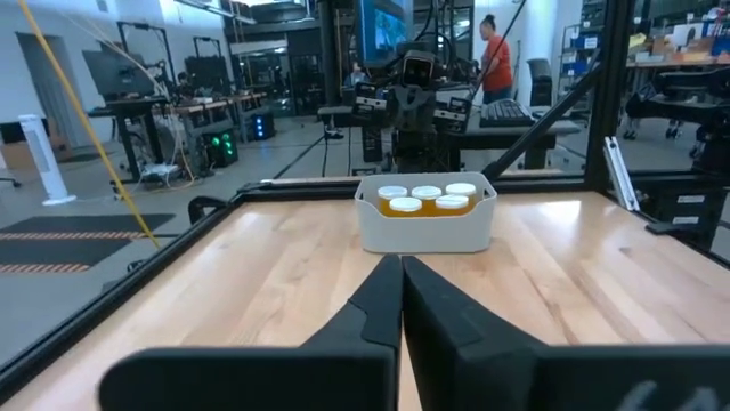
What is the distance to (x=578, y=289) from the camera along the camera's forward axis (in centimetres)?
41.2

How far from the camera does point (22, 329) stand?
71.52 inches

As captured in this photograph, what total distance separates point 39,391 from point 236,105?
5501 mm

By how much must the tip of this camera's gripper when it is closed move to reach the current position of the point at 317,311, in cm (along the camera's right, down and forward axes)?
(-6.5, 9.3, 29.6)

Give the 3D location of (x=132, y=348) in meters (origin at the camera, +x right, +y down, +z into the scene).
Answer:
(-0.234, 0.139, 0.364)

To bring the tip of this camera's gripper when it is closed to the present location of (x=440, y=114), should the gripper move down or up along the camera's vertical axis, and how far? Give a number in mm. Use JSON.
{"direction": "up", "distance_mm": 169}

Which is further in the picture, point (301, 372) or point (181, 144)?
point (181, 144)

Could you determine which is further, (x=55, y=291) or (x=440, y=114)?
(x=55, y=291)

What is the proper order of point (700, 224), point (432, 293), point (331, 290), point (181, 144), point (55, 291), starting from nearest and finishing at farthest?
point (432, 293)
point (331, 290)
point (700, 224)
point (55, 291)
point (181, 144)

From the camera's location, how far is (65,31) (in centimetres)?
451.3

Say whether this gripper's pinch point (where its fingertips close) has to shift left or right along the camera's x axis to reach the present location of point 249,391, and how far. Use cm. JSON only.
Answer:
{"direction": "left", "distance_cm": 2.2}

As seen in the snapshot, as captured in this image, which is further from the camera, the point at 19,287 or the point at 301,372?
the point at 19,287

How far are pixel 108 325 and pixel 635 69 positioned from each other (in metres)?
6.120

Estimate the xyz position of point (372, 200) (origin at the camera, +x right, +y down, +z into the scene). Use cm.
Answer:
(0.7, -1.4, 59.2)

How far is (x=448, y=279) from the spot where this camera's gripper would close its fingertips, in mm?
361

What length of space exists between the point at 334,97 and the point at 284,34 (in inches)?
188.81

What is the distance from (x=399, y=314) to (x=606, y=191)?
2.587 feet

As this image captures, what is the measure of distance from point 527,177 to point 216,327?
2.138 ft

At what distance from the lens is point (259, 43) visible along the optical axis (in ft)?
17.408

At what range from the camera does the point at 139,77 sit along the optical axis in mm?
3813

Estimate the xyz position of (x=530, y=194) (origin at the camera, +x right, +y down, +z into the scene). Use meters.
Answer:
(0.320, -0.028, 0.722)

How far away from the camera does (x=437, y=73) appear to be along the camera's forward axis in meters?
0.577

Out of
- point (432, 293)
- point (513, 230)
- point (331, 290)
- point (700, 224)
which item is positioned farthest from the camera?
point (700, 224)

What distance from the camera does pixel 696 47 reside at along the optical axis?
4.180 m

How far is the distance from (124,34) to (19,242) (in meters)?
2.744

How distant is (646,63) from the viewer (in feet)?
15.402

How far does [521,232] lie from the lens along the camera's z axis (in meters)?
0.565
